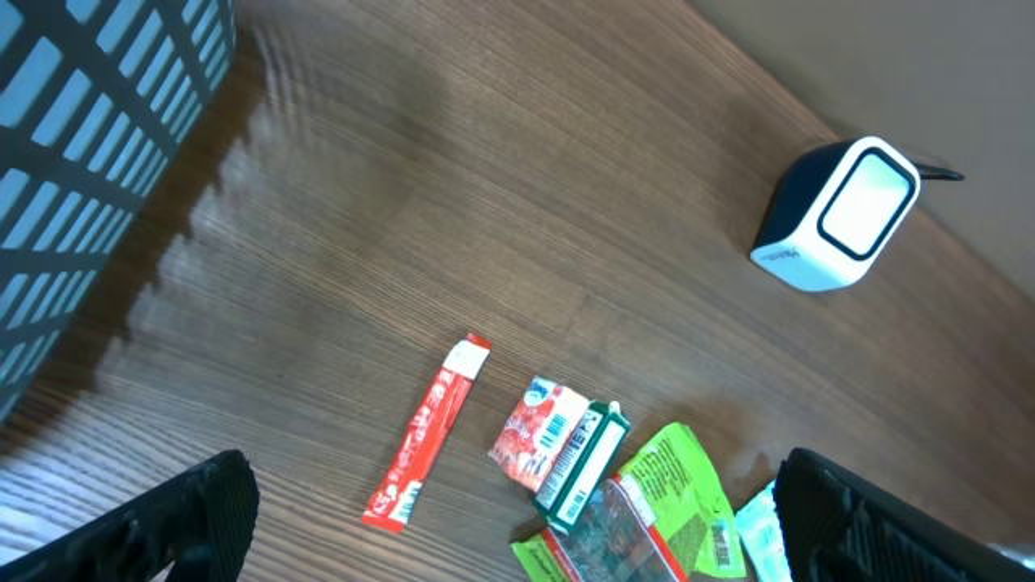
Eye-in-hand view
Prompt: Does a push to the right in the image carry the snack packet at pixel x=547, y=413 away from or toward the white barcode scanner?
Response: Toward.

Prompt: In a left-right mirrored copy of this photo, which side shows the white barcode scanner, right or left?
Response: Left.

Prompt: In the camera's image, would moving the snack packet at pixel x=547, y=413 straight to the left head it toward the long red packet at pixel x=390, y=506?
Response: Yes.

